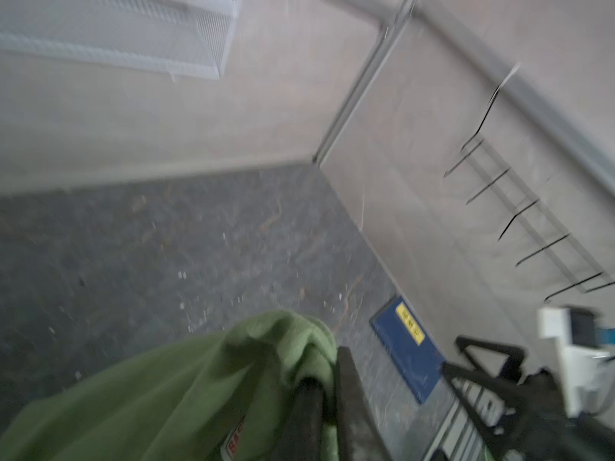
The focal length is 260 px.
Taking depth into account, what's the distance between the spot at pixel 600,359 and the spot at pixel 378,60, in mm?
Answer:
676
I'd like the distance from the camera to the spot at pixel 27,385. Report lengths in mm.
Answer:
350
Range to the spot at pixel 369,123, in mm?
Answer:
706
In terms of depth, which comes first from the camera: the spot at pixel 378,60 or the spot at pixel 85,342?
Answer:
spot at pixel 85,342
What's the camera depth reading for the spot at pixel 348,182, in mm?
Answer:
797
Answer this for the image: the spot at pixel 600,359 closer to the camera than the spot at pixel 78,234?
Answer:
yes
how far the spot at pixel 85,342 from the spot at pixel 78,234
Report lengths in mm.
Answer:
170
